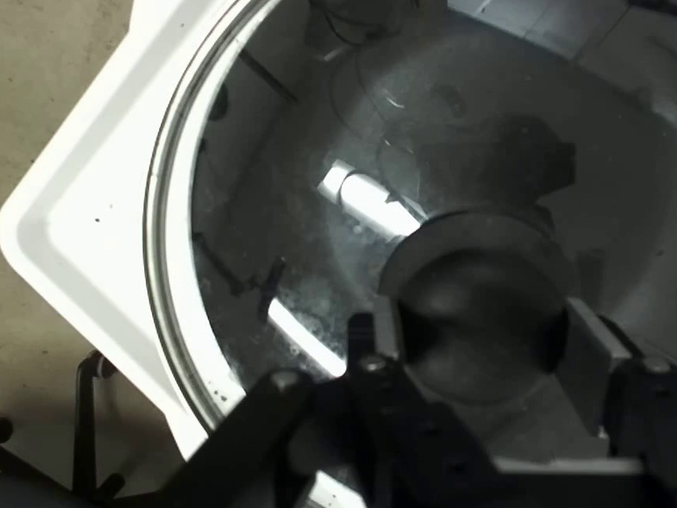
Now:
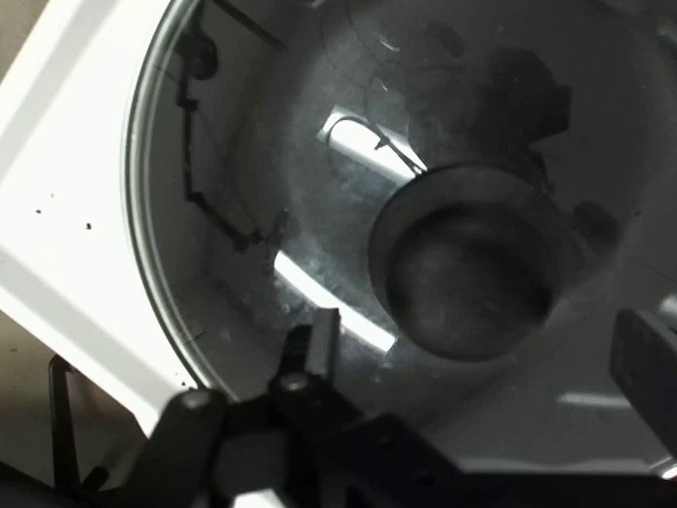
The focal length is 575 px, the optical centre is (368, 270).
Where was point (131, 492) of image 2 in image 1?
on the gripper
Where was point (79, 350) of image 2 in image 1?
[122, 351]
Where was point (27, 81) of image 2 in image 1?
[101, 101]
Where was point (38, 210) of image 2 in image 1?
[97, 219]
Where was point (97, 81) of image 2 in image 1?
[163, 104]
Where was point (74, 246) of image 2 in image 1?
[126, 254]
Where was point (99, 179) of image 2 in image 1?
hidden
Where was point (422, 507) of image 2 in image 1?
on the gripper
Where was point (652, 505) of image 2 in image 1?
on the gripper
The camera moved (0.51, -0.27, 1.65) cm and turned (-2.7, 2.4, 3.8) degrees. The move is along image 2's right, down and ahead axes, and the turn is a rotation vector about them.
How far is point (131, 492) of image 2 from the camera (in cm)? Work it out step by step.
Same point in image 1: it moves with the camera, so can't triangulate
Estimated depth: about 8.8 cm
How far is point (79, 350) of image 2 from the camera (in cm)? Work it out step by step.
Same point in image 1: (122, 351)
Lens distortion: small
Corrected for the turn = (122, 351) rotated by (2.7, -2.4, -3.8) degrees = (100, 342)
Parallax in x = 100 - 79 = 21 px
Pixels from centre = 100 - 368 = -268 px
Depth = (focal length * move right - pixels from centre * move ahead) / parallax = (575 * 0.51 - (-268) * 1.65) / 21 = (293.25 - (-442.2)) / 21 = 735.45 / 21 = 35.0 cm
